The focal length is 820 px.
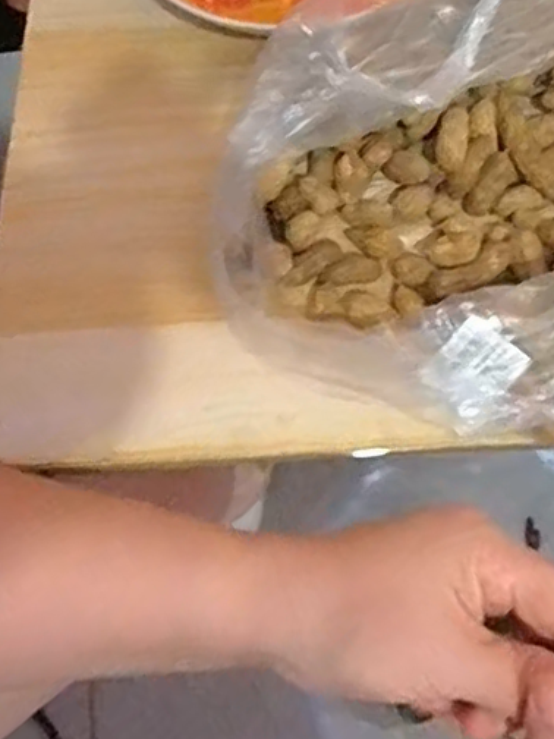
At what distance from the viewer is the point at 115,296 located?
0.367 metres

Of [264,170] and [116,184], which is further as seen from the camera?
[116,184]

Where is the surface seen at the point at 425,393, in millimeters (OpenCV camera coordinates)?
(59, 7, 336)

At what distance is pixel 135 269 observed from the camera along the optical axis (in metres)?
0.369

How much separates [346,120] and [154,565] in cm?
18.6

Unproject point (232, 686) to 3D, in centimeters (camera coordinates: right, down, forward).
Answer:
(-3.8, 26.3, 80.8)

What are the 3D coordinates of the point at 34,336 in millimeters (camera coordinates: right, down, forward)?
(-104, -17, 363)

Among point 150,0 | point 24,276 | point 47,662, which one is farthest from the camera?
point 150,0

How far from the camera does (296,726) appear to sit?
0.807 metres

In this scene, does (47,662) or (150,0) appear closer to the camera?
(47,662)

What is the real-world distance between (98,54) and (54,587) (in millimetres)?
249

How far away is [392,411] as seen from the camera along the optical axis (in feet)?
1.124

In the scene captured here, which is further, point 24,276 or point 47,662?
point 24,276

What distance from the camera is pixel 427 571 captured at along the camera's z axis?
0.300 m

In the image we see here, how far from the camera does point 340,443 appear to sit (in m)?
0.351

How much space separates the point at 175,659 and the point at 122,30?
29.4cm

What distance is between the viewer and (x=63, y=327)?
0.364 metres

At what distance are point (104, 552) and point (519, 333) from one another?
0.169m

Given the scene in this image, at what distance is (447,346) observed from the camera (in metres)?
0.322

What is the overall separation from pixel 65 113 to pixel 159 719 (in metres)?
0.574

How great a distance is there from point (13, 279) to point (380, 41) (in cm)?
19.3

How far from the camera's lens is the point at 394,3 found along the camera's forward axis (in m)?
0.329

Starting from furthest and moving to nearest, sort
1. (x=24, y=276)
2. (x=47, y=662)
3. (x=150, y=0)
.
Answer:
(x=150, y=0) > (x=24, y=276) > (x=47, y=662)
